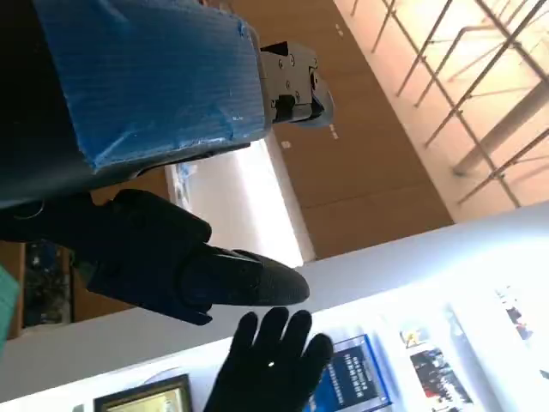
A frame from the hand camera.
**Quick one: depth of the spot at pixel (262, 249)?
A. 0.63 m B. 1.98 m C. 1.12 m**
B.

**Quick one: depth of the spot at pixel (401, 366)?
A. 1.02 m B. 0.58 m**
A.

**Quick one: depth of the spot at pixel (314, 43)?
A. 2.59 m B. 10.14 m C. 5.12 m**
A.

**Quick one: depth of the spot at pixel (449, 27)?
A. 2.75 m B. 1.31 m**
A.

